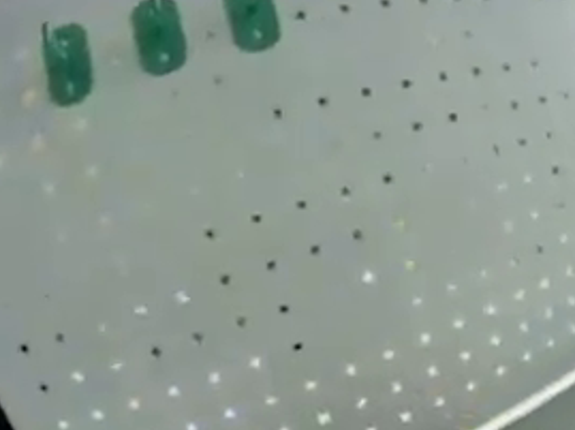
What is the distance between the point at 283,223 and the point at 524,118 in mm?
174

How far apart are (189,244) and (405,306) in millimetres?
131

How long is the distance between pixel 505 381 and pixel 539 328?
0.047 metres

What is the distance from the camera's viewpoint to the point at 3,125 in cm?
21.1

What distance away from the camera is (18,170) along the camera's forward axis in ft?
0.707

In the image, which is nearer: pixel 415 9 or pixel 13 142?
pixel 13 142

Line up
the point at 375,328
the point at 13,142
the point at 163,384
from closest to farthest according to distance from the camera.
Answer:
1. the point at 13,142
2. the point at 163,384
3. the point at 375,328

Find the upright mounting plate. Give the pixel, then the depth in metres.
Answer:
(362, 187), 0.251 metres

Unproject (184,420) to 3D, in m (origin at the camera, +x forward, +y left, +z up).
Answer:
(0.245, 0.064, -0.118)

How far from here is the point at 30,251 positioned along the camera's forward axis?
0.724 ft

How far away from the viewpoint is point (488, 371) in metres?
0.281

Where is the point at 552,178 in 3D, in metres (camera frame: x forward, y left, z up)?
(0.277, -0.182, 0.028)

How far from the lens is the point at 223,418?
9.80 inches

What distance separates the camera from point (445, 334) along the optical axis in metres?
0.271

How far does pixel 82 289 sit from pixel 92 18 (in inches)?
5.69

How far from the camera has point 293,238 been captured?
0.247 meters

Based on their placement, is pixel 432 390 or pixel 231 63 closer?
pixel 231 63

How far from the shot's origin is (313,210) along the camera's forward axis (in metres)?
0.248
